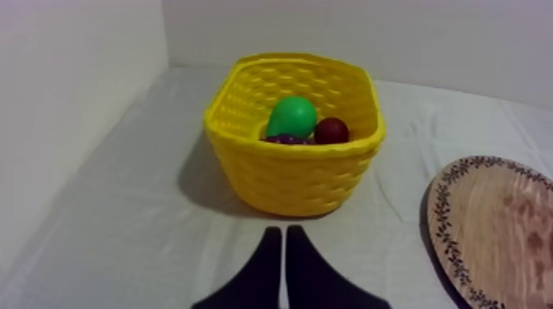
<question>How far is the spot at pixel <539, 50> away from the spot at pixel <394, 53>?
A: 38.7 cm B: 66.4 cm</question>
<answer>A</answer>
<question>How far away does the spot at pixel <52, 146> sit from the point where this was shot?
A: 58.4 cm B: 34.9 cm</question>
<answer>B</answer>
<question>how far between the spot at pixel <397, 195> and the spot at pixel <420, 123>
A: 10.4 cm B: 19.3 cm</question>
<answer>B</answer>
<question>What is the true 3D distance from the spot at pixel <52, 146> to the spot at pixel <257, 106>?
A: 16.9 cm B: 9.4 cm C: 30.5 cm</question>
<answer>C</answer>
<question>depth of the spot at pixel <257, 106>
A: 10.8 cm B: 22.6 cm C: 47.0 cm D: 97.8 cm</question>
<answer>C</answer>
